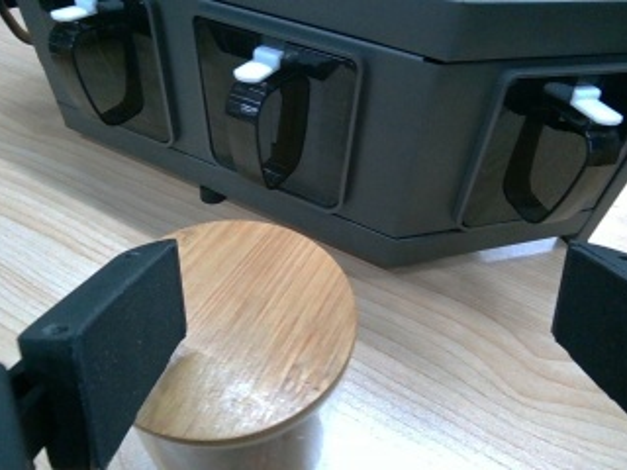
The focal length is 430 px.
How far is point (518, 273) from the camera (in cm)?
23.9
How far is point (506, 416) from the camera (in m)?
0.180
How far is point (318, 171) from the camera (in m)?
0.204
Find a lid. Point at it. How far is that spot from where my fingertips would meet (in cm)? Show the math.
Where the fingertips would meet: at (364, 260), depth ≈ 11.2 cm
Lid: at (253, 324), depth ≈ 10.2 cm
Forward = object depth - fingertip depth = 10.2 - 11.2 = -1.0 cm
Right of the fingertips ≈ -2.7 cm
Down from the fingertips ≈ 1.5 cm
Distance = √(forward² + right² + down²) = √((-1.0)² + (-2.7)² + 1.5²) = 3.2 cm
